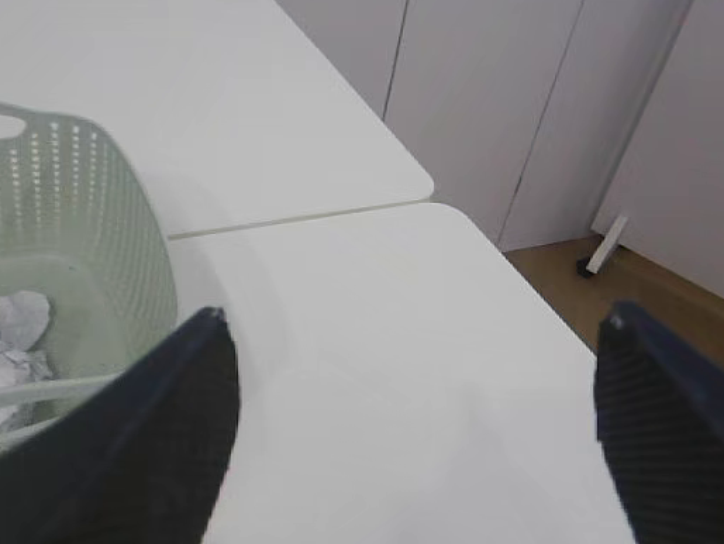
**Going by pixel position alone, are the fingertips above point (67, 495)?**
Yes.

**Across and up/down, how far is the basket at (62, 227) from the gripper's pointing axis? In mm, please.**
Left by 212 millimetres; down by 132 millimetres.

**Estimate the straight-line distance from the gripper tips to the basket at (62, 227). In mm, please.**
378 millimetres.

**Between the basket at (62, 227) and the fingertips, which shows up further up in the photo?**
The basket at (62, 227).

